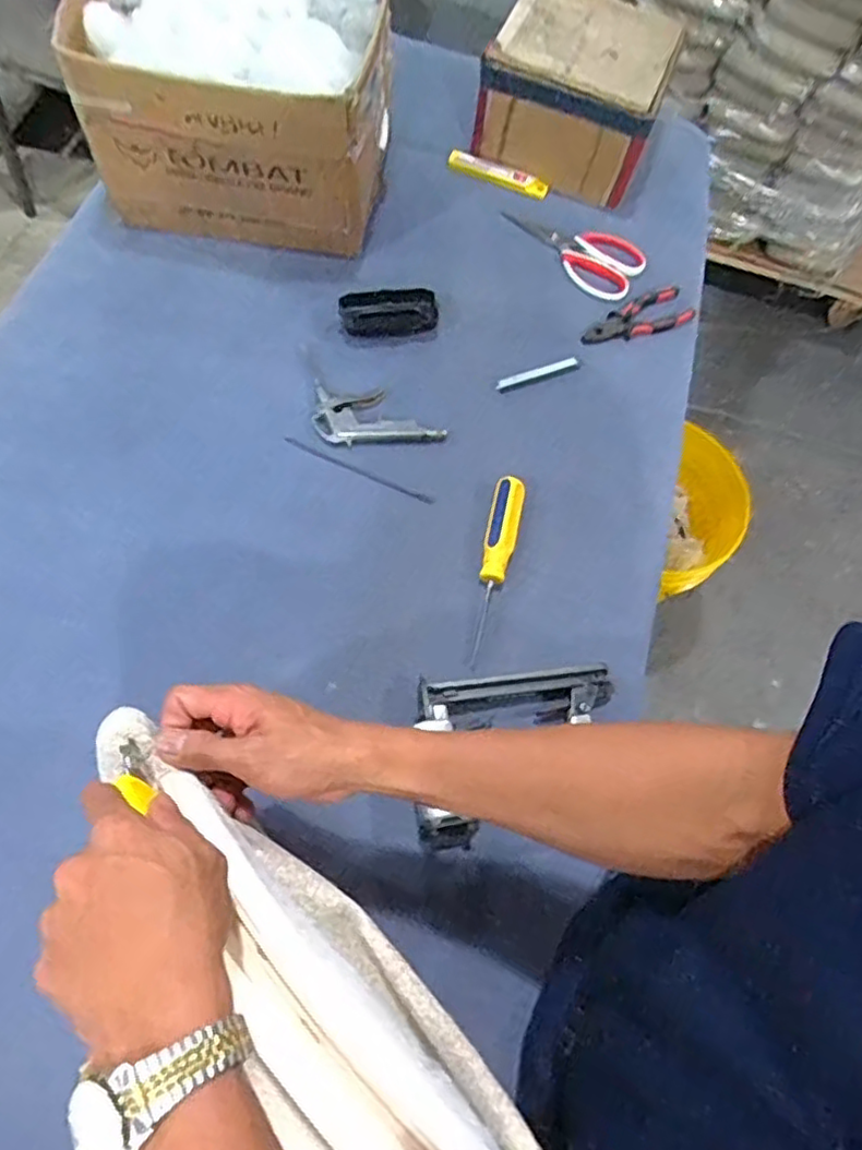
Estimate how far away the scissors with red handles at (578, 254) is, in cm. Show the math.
Edge pixels: (502, 212), (627, 296)
Real size across the view ≈ 19.2 cm
Size in the image = √((627 - 502)² + (296 - 212)²) = 151 px
Focal length ≈ 700 px
Depth = focal length × real size / size in the image = 700 × 19.2 / 151 = 89.0 cm
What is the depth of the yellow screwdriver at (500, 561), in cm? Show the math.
Edge pixels: (513, 476), (472, 671)
Real size across the view ≈ 19.7 cm
Size in the image = √((513 - 472)² + (671 - 476)²) = 199 px
Depth = focal length × real size / size in the image = 700 × 19.7 / 199 = 69.3 cm
